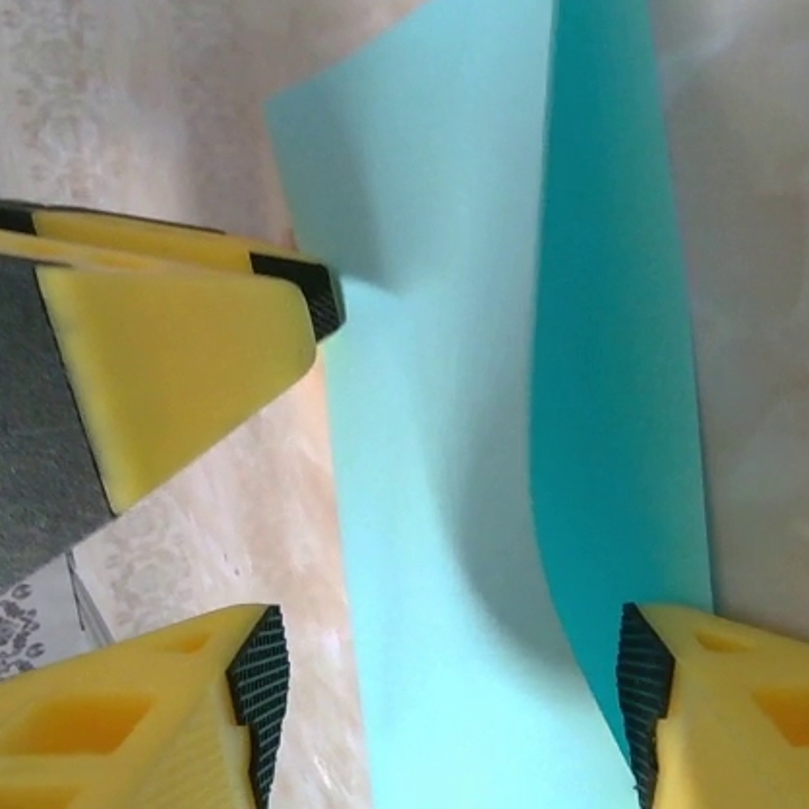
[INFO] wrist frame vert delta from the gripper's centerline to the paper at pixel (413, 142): up 50mm
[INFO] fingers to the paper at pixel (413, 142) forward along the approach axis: 57mm
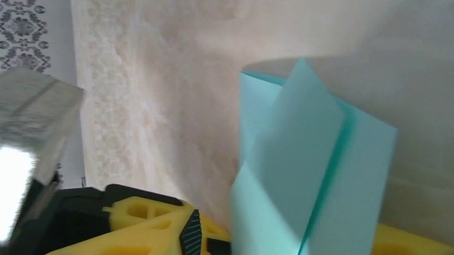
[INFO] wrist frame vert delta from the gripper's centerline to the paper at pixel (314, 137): up 25mm
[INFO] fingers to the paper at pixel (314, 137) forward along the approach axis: 8mm
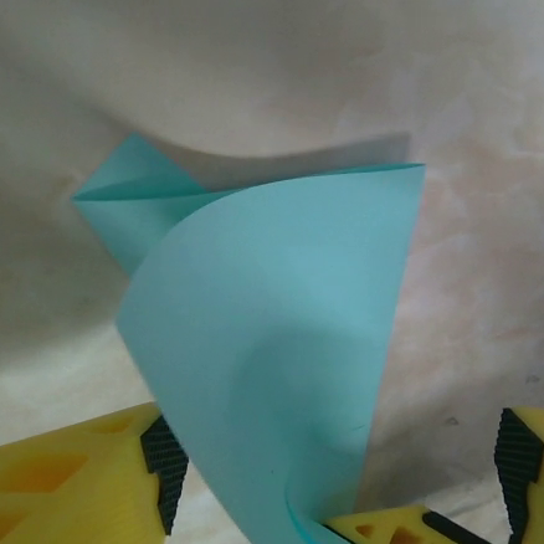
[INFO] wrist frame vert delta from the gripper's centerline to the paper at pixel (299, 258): up 23mm
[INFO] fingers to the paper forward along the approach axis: 27mm
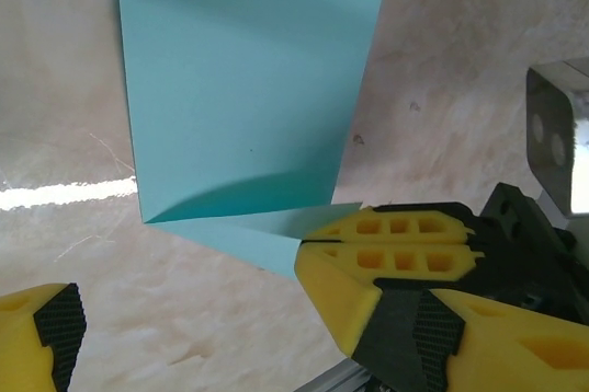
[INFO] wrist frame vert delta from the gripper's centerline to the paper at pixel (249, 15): up 49mm
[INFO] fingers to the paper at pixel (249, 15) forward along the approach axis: 81mm
